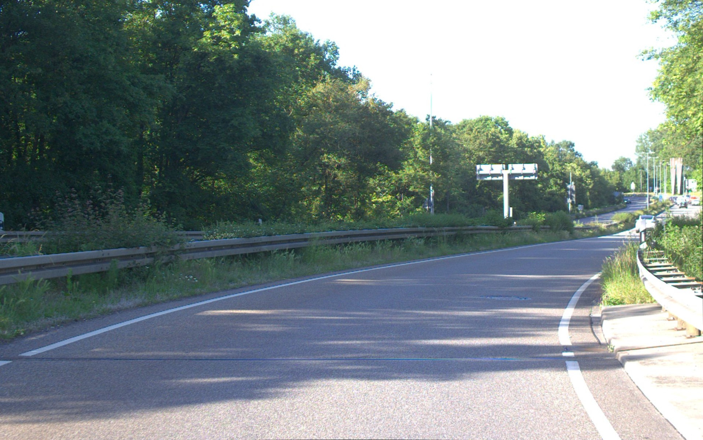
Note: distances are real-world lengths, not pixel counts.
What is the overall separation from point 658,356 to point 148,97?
30.4 meters

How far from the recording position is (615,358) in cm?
1329

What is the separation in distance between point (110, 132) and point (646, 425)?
103 ft

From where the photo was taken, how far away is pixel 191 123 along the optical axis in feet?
163

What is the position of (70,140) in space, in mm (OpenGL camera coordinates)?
(-8702, 2320, -39204)

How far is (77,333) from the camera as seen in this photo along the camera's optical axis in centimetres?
1345

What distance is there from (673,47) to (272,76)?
18.7m

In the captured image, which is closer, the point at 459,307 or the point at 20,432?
the point at 20,432

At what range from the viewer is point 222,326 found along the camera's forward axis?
14802 mm

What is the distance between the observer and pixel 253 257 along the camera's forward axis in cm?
2480

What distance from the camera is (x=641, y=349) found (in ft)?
44.1

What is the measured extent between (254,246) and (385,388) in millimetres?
14398

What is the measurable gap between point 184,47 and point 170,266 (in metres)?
31.3

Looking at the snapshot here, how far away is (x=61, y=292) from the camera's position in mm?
16624

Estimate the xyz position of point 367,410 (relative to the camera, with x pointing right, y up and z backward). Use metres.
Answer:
(0.13, -1.43, -9.26)

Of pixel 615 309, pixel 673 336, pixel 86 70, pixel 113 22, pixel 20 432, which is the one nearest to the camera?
pixel 20 432

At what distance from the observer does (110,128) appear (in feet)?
128

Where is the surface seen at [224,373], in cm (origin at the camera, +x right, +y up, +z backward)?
(-109, -137, -1098)

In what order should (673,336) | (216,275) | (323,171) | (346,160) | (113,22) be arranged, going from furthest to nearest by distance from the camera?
(346,160)
(323,171)
(113,22)
(216,275)
(673,336)

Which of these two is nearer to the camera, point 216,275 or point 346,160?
point 216,275

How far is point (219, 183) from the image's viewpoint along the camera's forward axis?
53948 mm

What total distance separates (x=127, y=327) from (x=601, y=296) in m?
10.5

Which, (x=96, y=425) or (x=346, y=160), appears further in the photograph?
(x=346, y=160)
